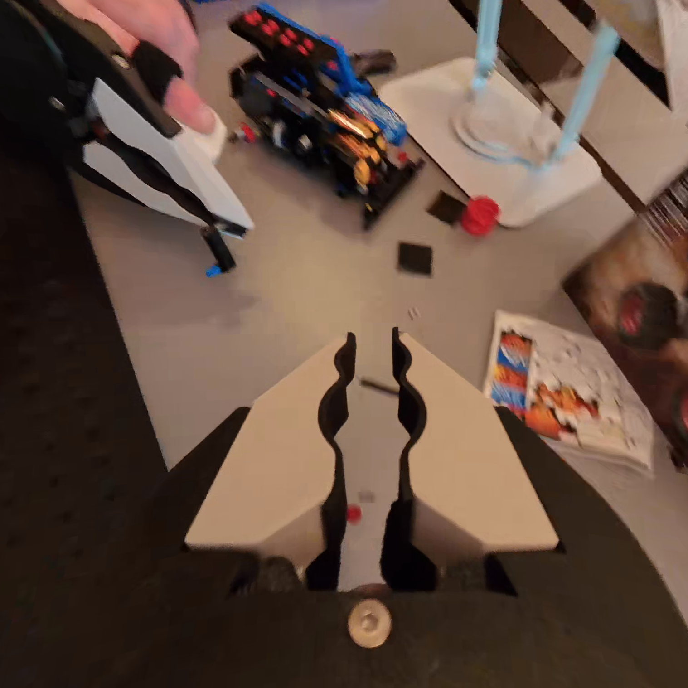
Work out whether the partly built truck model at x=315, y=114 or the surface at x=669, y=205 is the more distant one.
The partly built truck model at x=315, y=114.
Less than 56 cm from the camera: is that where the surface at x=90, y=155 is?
Yes.
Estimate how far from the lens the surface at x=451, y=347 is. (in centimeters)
Roughly 29.6 cm.
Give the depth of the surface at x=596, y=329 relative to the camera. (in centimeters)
Roughly 30.6 cm.
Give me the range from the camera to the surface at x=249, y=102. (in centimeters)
Roughly 35.6 cm.
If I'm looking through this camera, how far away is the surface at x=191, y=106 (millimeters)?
Roughly 245 mm.
